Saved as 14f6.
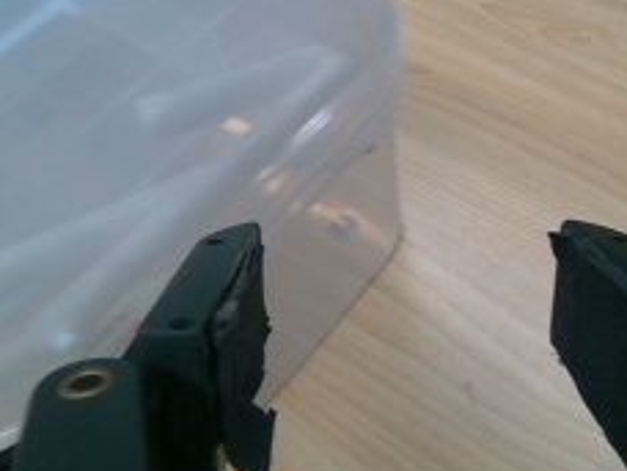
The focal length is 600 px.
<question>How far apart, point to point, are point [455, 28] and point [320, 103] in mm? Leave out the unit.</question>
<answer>201</answer>
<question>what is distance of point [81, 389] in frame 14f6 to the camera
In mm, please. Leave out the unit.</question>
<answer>70</answer>
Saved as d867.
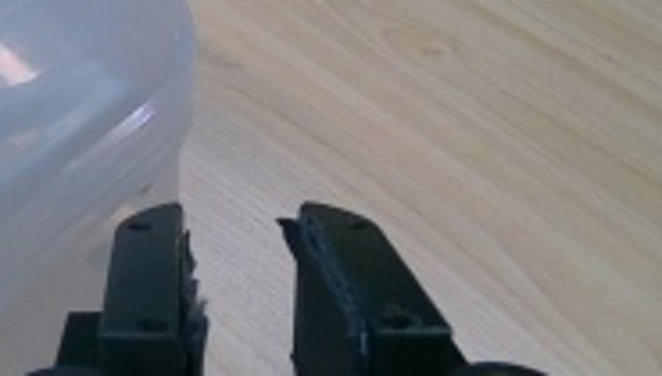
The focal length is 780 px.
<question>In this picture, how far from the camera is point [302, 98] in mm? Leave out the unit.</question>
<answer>333</answer>
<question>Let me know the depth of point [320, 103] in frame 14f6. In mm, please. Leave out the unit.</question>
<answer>168</answer>
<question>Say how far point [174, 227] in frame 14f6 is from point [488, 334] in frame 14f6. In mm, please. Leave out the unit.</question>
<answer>144</answer>
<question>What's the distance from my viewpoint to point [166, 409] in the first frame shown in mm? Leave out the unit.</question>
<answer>74</answer>
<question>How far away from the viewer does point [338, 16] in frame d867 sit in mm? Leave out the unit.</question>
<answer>362</answer>
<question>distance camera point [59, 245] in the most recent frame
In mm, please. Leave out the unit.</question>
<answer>176</answer>
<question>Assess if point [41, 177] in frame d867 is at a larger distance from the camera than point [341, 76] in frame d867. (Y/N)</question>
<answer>N.</answer>
